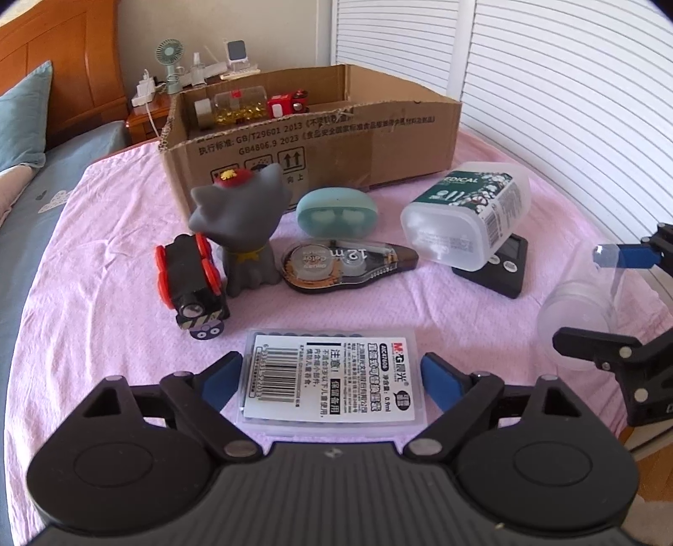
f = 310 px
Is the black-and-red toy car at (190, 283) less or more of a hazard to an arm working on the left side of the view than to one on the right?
more
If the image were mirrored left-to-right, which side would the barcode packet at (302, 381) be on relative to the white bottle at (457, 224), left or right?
right
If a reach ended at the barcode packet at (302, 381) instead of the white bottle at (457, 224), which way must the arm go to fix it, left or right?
right
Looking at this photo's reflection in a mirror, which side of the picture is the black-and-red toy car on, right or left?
right
